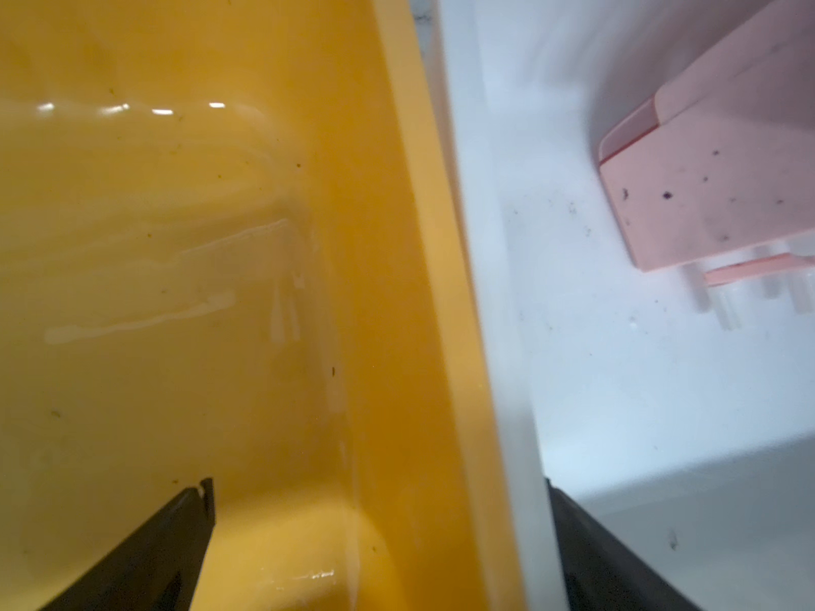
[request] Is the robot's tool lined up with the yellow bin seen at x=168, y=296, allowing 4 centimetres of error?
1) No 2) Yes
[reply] 1
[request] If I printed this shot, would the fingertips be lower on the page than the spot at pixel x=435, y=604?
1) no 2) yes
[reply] 1
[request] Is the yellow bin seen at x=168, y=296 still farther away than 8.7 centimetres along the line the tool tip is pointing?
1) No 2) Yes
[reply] 1
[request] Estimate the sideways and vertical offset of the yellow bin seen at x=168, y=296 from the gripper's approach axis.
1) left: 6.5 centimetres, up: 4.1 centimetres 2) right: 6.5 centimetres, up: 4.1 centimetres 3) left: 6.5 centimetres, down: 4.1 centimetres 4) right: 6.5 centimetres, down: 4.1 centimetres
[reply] 1
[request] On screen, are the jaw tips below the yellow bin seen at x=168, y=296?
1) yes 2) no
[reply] 1
